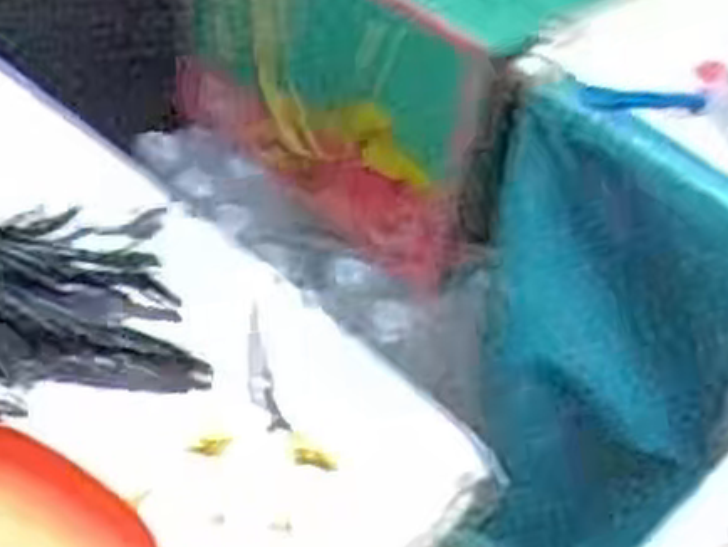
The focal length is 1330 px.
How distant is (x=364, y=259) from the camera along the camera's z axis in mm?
1102

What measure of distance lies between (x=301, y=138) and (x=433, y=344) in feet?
0.69

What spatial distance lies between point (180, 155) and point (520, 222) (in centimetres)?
42.6

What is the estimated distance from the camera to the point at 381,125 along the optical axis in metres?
1.03

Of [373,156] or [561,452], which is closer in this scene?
[561,452]

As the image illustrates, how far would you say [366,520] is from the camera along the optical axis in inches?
22.09

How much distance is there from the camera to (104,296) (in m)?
0.63

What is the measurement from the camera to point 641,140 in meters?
0.77

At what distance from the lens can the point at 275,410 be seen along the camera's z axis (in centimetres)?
60.1

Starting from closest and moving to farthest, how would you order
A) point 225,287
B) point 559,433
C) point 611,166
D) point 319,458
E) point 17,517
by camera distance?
1. point 17,517
2. point 319,458
3. point 225,287
4. point 611,166
5. point 559,433

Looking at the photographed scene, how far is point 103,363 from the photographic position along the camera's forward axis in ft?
1.97

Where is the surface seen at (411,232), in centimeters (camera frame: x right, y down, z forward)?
(3.7, -3.2, 104.7)

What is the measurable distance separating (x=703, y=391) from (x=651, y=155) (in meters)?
0.15

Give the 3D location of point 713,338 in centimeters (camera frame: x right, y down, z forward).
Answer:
(20.1, 3.8, 78.3)

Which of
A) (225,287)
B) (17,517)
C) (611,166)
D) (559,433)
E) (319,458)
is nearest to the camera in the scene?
(17,517)

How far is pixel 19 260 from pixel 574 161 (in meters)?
0.34

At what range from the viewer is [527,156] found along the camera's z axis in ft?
2.70

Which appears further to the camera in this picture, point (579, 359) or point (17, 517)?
point (579, 359)

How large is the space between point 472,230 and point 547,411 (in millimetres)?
170

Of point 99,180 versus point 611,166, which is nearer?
point 99,180

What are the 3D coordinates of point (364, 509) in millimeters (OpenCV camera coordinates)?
(0, 101, 565)

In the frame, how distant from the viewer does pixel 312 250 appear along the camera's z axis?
111.1 centimetres

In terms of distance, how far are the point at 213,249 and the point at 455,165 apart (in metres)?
0.35
